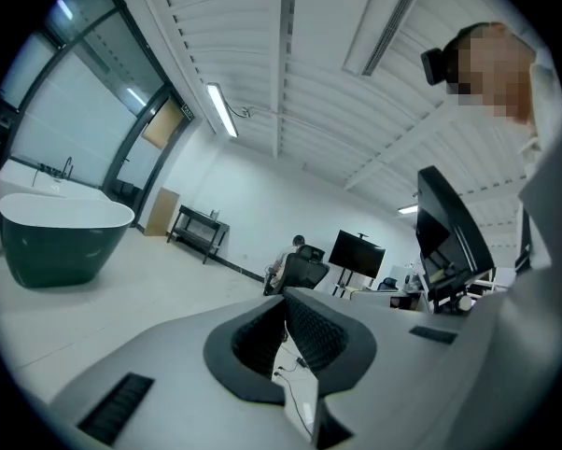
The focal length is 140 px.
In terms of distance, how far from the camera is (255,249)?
2936 millimetres

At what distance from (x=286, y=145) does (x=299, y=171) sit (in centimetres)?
65.2

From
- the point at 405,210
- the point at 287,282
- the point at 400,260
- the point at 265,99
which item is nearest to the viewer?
the point at 287,282

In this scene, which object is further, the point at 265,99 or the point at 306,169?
the point at 306,169

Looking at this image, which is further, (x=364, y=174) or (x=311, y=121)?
(x=364, y=174)

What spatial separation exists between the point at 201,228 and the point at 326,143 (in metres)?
3.027

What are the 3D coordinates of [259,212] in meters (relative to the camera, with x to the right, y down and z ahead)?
(-0.470, -0.270, 2.982)

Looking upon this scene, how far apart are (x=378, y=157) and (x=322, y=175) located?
4.530 ft

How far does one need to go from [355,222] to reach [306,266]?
2241 mm

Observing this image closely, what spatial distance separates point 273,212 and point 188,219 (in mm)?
1940

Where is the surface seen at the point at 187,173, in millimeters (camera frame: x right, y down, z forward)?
(-2049, -1118, 2648)

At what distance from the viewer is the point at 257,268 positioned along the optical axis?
9.552ft

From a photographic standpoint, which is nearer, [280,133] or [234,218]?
[280,133]

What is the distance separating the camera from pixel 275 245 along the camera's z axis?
296.1 cm

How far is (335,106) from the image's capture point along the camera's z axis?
1417 millimetres

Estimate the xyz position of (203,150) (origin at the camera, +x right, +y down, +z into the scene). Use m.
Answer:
(-1.791, -1.687, 2.767)

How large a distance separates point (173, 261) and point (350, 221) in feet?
11.733

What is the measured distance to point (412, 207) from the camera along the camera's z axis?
2.053 m

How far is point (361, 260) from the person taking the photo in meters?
2.582

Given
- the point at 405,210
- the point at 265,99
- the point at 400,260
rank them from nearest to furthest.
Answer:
the point at 265,99 → the point at 405,210 → the point at 400,260

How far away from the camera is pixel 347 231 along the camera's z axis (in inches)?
119.86

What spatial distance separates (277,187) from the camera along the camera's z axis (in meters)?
3.025

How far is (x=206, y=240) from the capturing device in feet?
9.241
